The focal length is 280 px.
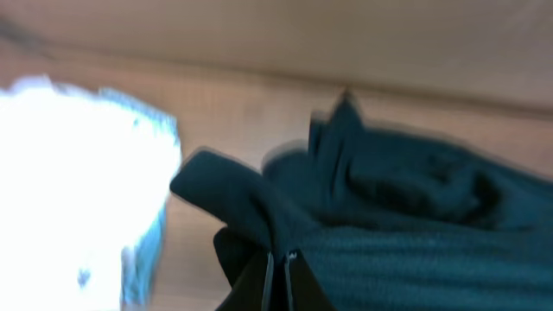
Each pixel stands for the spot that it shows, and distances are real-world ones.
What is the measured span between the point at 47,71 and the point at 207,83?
28.6cm

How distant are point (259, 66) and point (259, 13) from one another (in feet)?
0.460

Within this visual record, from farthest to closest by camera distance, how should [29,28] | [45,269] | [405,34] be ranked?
1. [29,28]
2. [405,34]
3. [45,269]

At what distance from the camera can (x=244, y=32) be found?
0.414 metres

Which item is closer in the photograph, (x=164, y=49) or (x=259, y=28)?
(x=259, y=28)

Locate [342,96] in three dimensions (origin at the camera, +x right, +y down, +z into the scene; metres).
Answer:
(0.125, -0.115, 0.539)

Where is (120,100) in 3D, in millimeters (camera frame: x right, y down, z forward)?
(-255, -91, 454)

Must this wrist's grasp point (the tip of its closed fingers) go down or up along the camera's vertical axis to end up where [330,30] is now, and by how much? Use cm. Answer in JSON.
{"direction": "up", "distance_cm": 20.8}

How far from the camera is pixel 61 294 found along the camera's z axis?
343mm

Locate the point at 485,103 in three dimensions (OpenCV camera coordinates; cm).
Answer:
(40.6, -10.4, 54.3)

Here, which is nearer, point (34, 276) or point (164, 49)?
point (34, 276)

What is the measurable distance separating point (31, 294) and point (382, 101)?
61.0cm

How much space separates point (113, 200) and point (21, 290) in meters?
0.144

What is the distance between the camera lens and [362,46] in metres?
0.413

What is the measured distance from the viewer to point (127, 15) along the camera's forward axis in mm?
405

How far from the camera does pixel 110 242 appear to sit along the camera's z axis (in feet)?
1.150

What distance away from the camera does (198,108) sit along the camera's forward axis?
0.504 meters

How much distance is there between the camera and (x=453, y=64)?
43.0cm

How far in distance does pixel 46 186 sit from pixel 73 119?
9.8 centimetres

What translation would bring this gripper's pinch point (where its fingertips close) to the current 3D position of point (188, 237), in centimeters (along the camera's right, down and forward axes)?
(-13.7, 9.2, 34.0)

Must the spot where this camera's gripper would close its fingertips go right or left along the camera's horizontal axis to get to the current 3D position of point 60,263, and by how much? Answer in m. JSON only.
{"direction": "left", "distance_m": 0.246}

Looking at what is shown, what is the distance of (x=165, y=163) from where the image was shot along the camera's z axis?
0.419m

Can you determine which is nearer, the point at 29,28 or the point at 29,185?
the point at 29,185

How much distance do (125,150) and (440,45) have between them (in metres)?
0.469

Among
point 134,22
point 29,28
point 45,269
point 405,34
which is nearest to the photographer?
point 45,269

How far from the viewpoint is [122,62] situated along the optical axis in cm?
51.9

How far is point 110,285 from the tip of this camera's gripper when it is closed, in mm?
349
